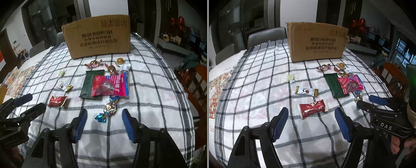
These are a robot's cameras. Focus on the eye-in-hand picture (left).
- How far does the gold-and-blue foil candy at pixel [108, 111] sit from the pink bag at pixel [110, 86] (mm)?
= 48
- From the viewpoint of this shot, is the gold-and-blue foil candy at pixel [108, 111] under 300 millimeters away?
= Yep.
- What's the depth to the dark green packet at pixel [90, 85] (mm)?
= 190
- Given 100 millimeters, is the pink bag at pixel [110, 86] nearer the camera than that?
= Nope.
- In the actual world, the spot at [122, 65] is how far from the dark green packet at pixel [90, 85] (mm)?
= 117
